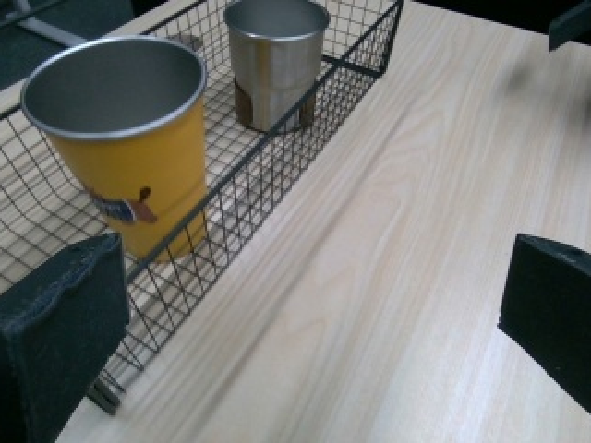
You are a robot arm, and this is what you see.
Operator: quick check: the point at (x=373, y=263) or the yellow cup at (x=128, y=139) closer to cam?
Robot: The yellow cup at (x=128, y=139)
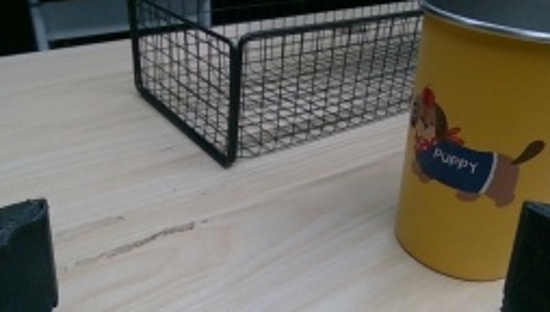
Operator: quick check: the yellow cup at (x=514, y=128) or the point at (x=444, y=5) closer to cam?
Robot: The yellow cup at (x=514, y=128)
